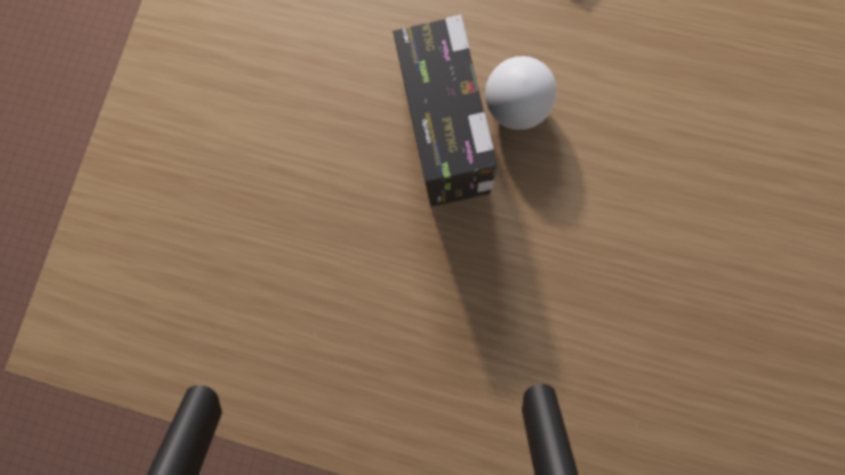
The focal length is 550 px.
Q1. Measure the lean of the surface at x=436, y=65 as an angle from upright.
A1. 90°

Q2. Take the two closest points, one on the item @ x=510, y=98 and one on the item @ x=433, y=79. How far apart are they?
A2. 11 mm

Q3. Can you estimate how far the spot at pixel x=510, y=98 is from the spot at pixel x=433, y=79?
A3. 65 mm

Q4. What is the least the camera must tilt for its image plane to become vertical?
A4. 80°

